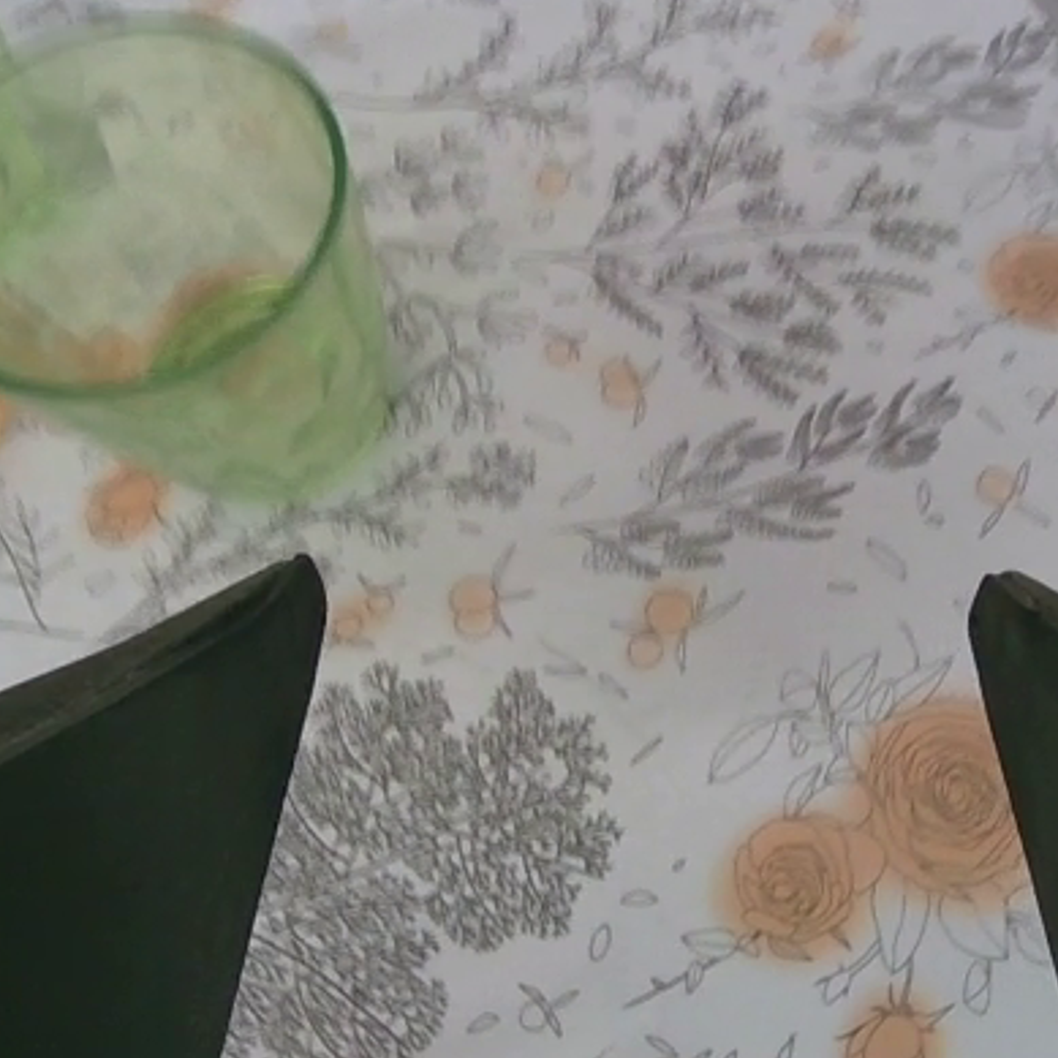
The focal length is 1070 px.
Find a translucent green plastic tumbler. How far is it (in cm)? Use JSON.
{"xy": [123, 229], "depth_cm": 25.5}
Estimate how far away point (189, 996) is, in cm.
10.9
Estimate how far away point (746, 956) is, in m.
0.232
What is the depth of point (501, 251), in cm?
29.8
